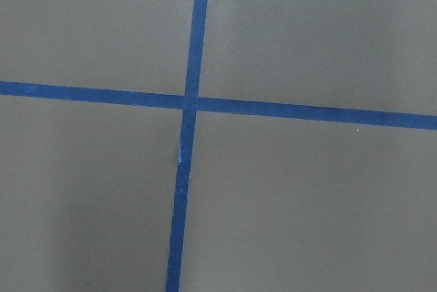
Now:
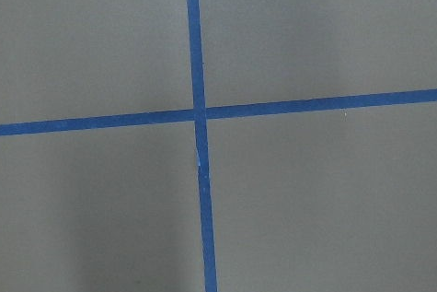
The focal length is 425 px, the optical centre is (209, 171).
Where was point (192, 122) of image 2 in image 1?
[180, 111]
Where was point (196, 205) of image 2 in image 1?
[169, 207]
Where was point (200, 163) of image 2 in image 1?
[181, 159]
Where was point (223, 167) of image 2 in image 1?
[206, 168]
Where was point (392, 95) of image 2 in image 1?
[415, 117]
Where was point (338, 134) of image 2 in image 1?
[344, 153]
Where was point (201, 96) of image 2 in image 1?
[194, 82]
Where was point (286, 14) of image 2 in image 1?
[309, 4]
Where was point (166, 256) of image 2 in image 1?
[126, 259]
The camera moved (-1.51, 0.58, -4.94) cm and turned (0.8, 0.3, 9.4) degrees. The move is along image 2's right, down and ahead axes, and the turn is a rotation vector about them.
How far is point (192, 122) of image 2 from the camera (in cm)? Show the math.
Match in image 1: (180, 111)
Lens distortion: small
Corrected for the turn = (180, 111) rotated by (-0.8, -0.3, -9.4) degrees = (169, 123)
Shift in x = 169 - 192 = -23 px
Pixels from centre = 169 - 209 = -40 px
Depth = (focal length · move right - pixels from centre · move ahead) / shift = (425 · (-1.51) - (-40) · (-4.94)) / (-23) = (-641.75 - 197.6) / (-23) = -839.35 / (-23) = 36.5 cm
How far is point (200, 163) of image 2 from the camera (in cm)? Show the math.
Match in image 1: (181, 159)
Lens distortion: small
Corrected for the turn = (181, 159) rotated by (-0.8, -0.3, -9.4) degrees = (178, 170)
Shift in x = 178 - 200 = -22 px
Pixels from centre = 178 - 209 = -31 px
Depth = (focal length · move right - pixels from centre · move ahead) / shift = (425 · (-1.51) - (-31) · (-4.94)) / (-22) = (-641.75 - 153.14) / (-22) = -794.89 / (-22) = 36.1 cm
